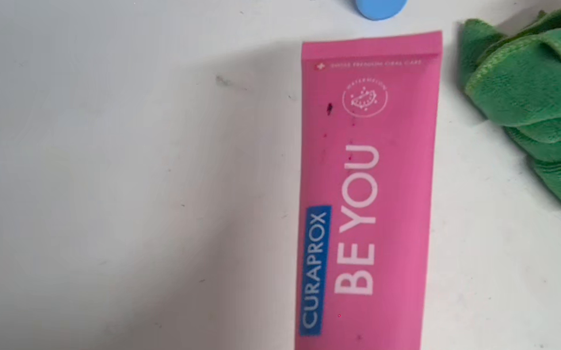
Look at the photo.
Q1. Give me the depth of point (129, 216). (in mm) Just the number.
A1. 159

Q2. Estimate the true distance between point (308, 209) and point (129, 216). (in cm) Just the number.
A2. 8.7

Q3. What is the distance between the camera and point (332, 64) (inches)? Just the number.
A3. 4.3

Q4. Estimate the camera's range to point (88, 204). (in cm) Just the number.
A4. 15.8

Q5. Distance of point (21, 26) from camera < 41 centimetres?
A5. yep

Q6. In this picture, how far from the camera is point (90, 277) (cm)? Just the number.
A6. 14.8

